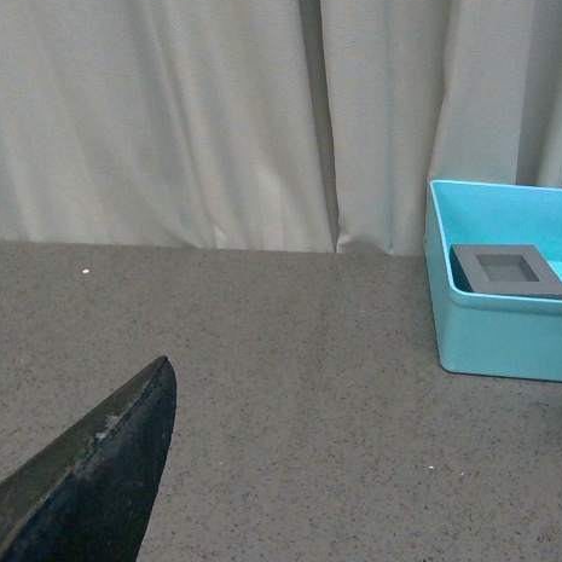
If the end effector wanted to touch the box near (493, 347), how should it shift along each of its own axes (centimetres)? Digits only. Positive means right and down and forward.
(+14.5, +20.8, +27.3)

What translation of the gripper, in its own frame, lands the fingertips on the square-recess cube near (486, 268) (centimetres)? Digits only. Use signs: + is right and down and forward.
(+15.6, +17.1, +35.5)

